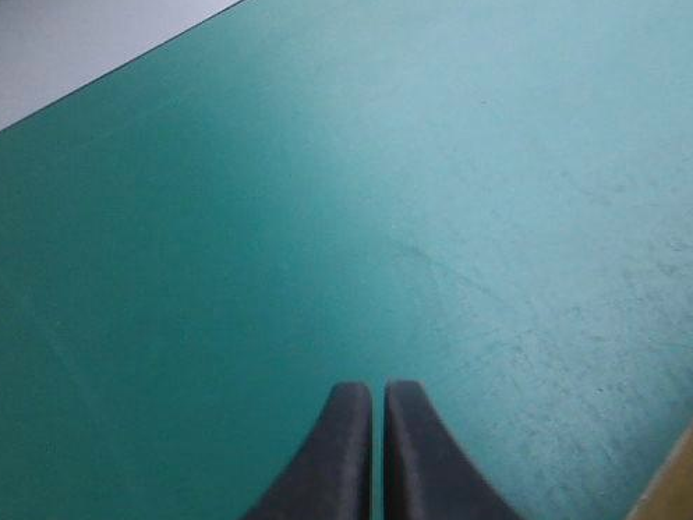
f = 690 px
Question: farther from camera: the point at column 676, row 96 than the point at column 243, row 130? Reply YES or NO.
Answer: NO

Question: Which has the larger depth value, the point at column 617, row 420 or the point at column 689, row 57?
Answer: Checking the point at column 617, row 420 against the point at column 689, row 57, the farther from the camera turns out to be the point at column 689, row 57.

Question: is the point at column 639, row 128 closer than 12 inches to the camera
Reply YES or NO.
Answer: NO

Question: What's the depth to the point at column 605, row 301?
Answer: The point at column 605, row 301 lies at roughly 14.1 inches from the camera.

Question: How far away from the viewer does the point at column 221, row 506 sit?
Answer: From the lens, the point at column 221, row 506 is about 14.3 inches away.

